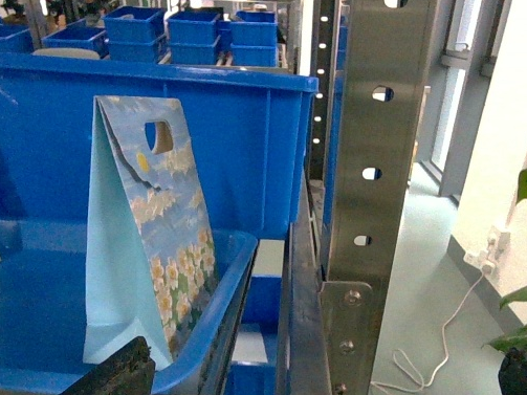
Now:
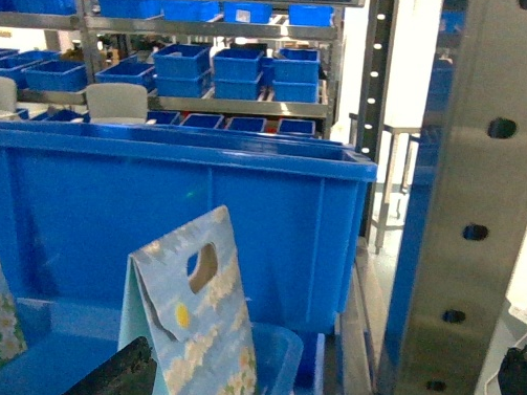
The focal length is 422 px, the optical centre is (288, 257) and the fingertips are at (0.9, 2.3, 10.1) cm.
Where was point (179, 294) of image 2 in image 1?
[139, 145]
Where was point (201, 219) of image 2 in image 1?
[157, 99]
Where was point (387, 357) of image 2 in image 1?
[324, 227]
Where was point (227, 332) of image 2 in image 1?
[185, 206]
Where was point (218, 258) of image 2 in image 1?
[173, 138]
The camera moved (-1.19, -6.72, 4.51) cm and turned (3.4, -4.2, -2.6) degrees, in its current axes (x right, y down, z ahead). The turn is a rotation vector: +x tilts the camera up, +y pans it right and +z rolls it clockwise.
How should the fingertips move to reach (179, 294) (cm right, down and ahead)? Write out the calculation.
In image 1: (139, 145)
Lens distortion: small
Without the rotation = (139, 145) rotated by (-3.4, 4.2, 2.6) degrees = (179, 168)
Shift in y = 168 − 294 = -126 px
Pixels from centre = 168 − 257 = -89 px
Depth = (focal length × move down − pixels from centre × move ahead) / shift = (422 × (-6.72) − (-89) × 4.51) / (-126) = (-2835.84 − (-401.39)) / (-126) = -2434.45 / (-126) = 19.3 cm
Right of the camera = (x − centre x) × depth / focal length = (179 − 288) × 19.3 / 422 = -5.0 cm
Down from the camera = (y − centre y) × depth / focal length = (294 − 257) × 19.3 / 422 = 1.7 cm
From the fingertips = (right, down, depth) − fingertips = (-5.0, 1.7, 19.3) − (0.9, 2.3, 10.1) = (-5.9, -0.6, 9.2) cm
Between the fingers? no
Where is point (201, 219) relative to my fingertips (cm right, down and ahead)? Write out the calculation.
In image 1: (157, 99)
Lens distortion: small
Without the rotation = (157, 99) rotated by (-3.4, 4.2, 2.6) degrees = (199, 125)
Shift in y = 125 − 219 = -94 px
Pixels from centre = 125 − 257 = -132 px
Depth = (focal length × move down − pixels from centre × move ahead) / shift = (422 × (-6.72) − (-132) × 4.51) / (-94) = (-2835.84 − (-595.32)) / (-94) = -2240.52 / (-94) = 23.8 cm
Right of the camera = (x − centre x) × depth / focal length = (201 − 288) × 23.8 / 422 = -4.9 cm
Down from the camera = (y − centre y) × depth / focal length = (219 − 257) × 23.8 / 422 = -2.1 cm
From the fingertips = (right, down, depth) − fingertips = (-4.9, -2.1, 23.8) − (0.9, 2.3, 10.1) = (-5.8, -4.4, 13.7) cm
Between the fingers? no
